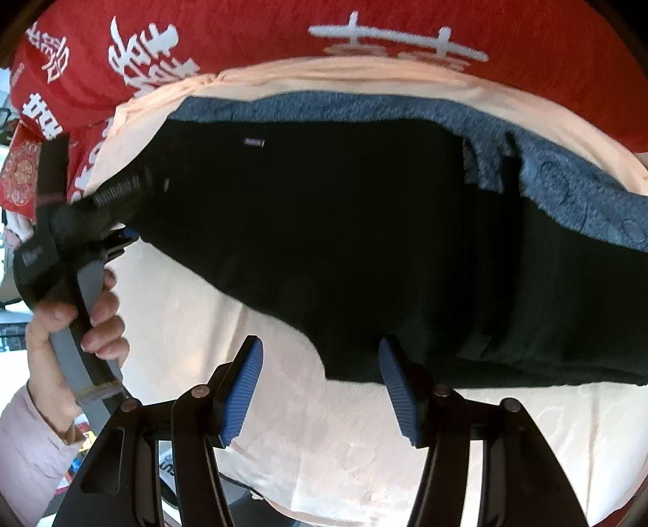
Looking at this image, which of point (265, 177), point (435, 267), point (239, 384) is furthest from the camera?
point (265, 177)

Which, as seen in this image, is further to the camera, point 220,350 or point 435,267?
point 220,350

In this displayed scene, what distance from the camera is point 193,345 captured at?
22.1 centimetres

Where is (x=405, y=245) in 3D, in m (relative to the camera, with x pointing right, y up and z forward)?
(0.049, 0.011, 0.148)

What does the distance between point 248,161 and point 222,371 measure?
17.6cm

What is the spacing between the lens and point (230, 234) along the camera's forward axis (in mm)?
194

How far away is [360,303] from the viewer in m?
0.152

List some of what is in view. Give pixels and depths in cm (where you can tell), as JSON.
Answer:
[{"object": "blue towel", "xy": [576, 187]}, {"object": "black pants", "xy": [347, 241], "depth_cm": 16.3}, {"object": "cream cloth", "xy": [226, 308], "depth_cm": 20.5}, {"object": "small label", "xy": [253, 142], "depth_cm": 20.6}]

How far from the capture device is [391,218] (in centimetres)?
15.5

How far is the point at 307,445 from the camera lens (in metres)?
0.162

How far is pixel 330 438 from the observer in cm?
15.7

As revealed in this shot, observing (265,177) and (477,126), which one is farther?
(265,177)

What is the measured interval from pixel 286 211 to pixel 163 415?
0.152 m

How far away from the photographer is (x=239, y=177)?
202 mm

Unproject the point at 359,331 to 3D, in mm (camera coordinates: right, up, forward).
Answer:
(22, -41, 149)

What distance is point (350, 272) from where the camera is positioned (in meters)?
0.158

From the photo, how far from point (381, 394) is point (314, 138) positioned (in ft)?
0.645

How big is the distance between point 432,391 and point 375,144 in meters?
0.161
